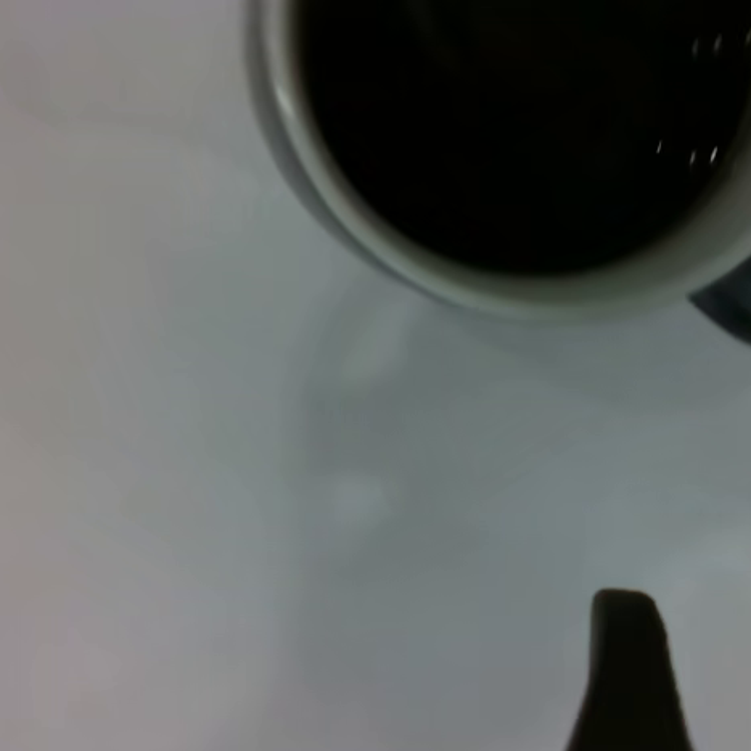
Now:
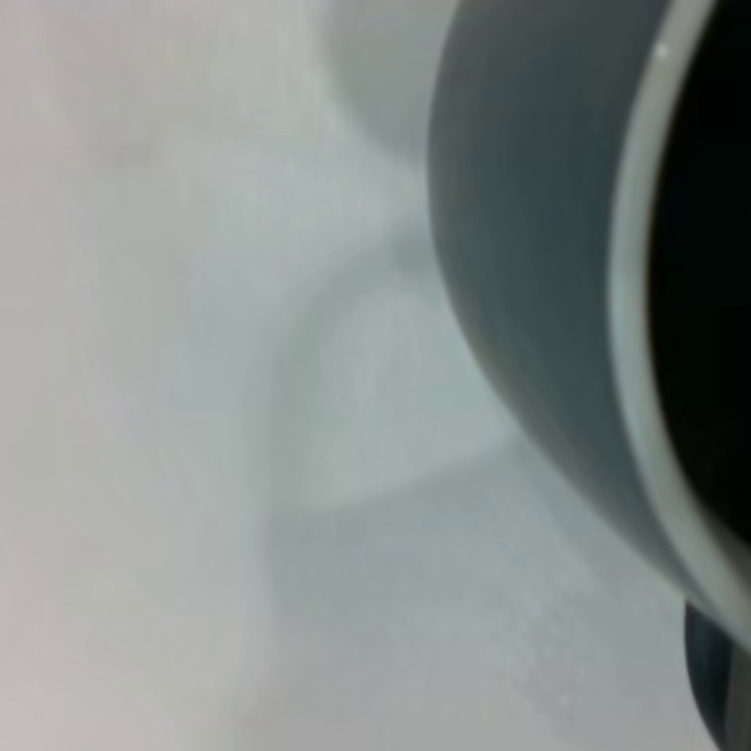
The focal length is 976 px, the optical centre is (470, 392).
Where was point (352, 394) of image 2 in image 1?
[203, 189]
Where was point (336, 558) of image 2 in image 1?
[254, 317]
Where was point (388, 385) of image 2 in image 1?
[224, 171]
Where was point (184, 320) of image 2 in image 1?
[60, 183]
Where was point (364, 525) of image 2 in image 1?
[261, 284]
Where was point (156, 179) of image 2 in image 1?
out of view
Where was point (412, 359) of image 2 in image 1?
[232, 144]
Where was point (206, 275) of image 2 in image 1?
[59, 143]
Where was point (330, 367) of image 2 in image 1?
[177, 175]
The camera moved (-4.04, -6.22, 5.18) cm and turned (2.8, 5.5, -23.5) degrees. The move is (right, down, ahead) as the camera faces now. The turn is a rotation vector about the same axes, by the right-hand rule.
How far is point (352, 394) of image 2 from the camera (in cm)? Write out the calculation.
Same point in image 1: (203, 189)
Lens distortion: small
Without the rotation = (203, 189) rotated by (-2.8, -5.5, 23.5) degrees = (202, 123)
Parallax in y = 123 - 394 = -271 px
Pixels from centre = 123 - 392 = -269 px
Depth = (focal length × move down - pixels from centre × move ahead) / parallax = (976 × (-6.22) - (-269) × 5.18) / (-271) = (-6070.72 - (-1393.42)) / (-271) = -4677.3 / (-271) = 17.3 cm
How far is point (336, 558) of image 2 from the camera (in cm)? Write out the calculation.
Same point in image 1: (254, 317)
Lens distortion: small
Without the rotation = (254, 317) rotated by (-2.8, -5.5, 23.5) degrees = (197, 262)
Parallax in y = 262 - 558 = -296 px
Pixels from centre = 262 - 392 = -130 px
Depth = (focal length × move down - pixels from centre × move ahead) / parallax = (976 × (-6.22) - (-130) × 5.18) / (-296) = (-6070.72 - (-673.4)) / (-296) = -5397.32 / (-296) = 18.2 cm
